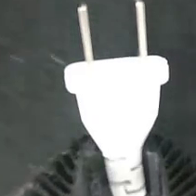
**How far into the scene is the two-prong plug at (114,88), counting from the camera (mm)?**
104 millimeters from the camera.

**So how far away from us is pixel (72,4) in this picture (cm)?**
About 12.1 centimeters.

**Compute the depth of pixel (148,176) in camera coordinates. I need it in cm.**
Depth: 12.0 centimeters.

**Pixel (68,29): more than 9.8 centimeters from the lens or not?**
yes

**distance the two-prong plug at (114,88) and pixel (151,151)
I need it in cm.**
Straight line: 2.4 centimeters.

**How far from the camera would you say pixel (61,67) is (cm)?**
Estimated at 12.9 centimeters.

